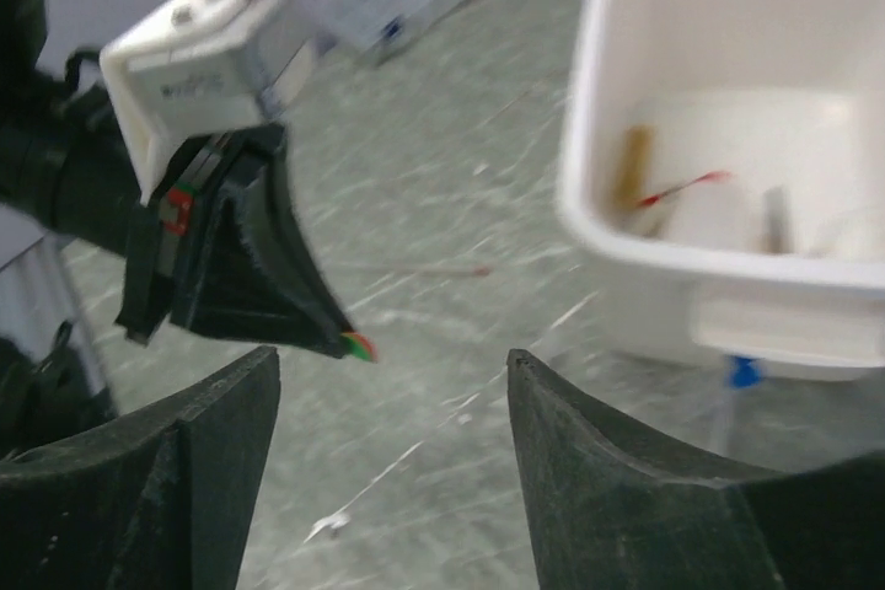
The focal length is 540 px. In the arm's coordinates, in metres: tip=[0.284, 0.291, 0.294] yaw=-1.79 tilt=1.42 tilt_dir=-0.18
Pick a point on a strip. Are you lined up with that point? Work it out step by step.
Strip: pixel (363, 347)
Where the gripper would land, going straight down: (516, 516)
Error right in the picture ≈ -0.049 m
Error up in the picture ≈ 0.056 m
Picture right, in the arm's axes = (cos(yaw), sin(yaw)) = (cos(-1.79), sin(-1.79)) = (-0.217, -0.976)
Picture up, in the arm's axes = (-sin(yaw), cos(yaw)) = (0.976, -0.217)
Move = error right × picture right + error up × picture up = -0.049 × (-0.217, -0.976) + 0.056 × (0.976, -0.217) = (0.065, 0.036) m
New position = tip + move = (0.284, 0.291) + (0.065, 0.036) = (0.349, 0.327) m
Distance to move = √(0.065² + 0.036²) = 0.074 m
Lined up (within 0.02 m)? 0.074 ≥ 0.02, so no
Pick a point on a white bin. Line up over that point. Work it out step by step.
White bin: pixel (644, 252)
Where the gripper would land, going straight down: (516, 516)
Error right in the picture ≈ 0.091 m
Error up in the picture ≈ 0.084 m
Picture right, in the arm's axes = (cos(yaw), sin(yaw)) = (cos(-1.79), sin(-1.79)) = (-0.217, -0.976)
Picture up, in the arm's axes = (-sin(yaw), cos(yaw)) = (0.976, -0.217)
Move = error right × picture right + error up × picture up = 0.091 × (-0.217, -0.976) + 0.084 × (0.976, -0.217) = (0.062, -0.107) m
New position = tip + move = (0.284, 0.291) + (0.062, -0.107) = (0.346, 0.184) m
Distance to move = √(0.062² + (-0.107)²) = 0.124 m
Lined up to begin with (within 0.02 m)? 0.124 ≥ 0.02, so no
